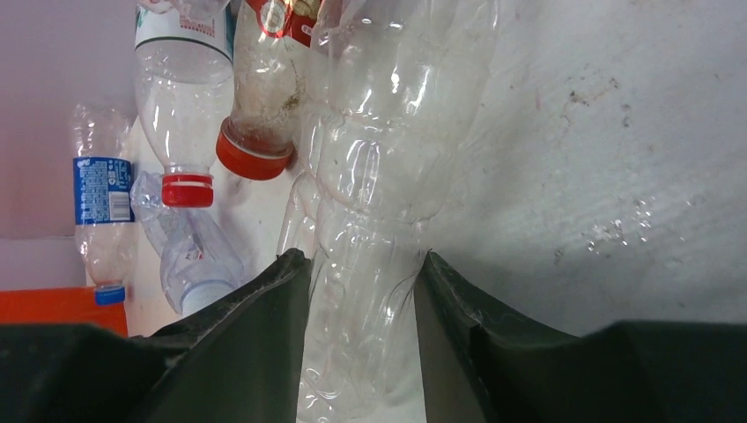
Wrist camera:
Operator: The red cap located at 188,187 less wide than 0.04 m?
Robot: yes
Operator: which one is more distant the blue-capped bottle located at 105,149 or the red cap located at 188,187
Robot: the blue-capped bottle
